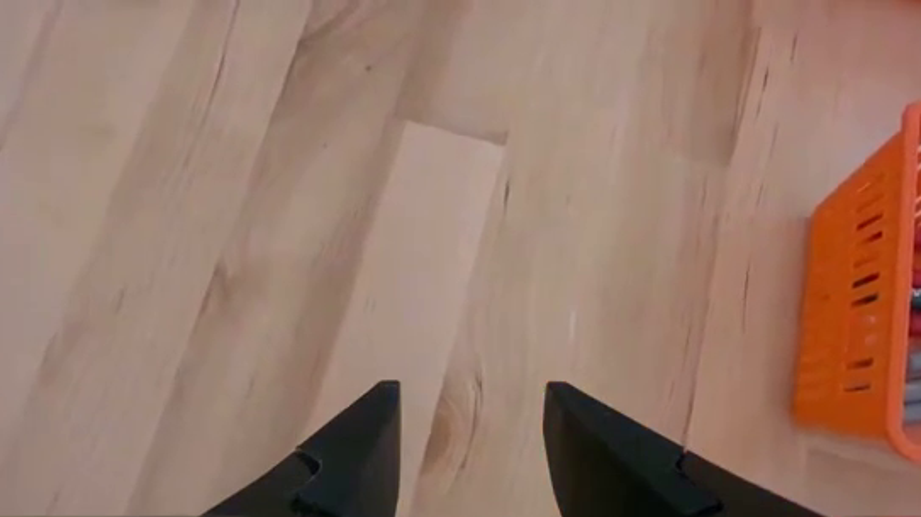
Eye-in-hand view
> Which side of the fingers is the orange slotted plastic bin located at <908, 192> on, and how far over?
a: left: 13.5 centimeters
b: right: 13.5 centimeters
b
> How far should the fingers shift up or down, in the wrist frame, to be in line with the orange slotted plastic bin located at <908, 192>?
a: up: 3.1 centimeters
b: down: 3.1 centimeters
a
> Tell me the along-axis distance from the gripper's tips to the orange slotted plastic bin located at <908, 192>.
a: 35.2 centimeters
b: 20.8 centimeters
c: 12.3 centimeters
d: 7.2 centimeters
d
